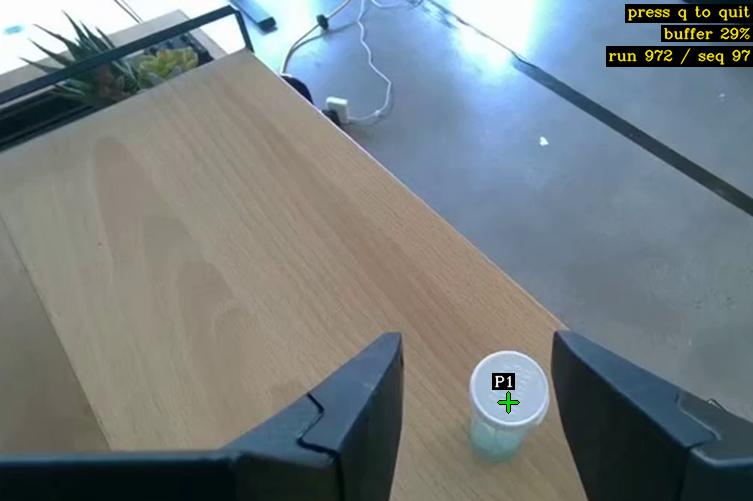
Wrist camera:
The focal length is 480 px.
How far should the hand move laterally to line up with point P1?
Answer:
right: 0.5 inches
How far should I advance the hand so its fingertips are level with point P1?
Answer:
1.4 inches
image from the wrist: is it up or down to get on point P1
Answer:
down
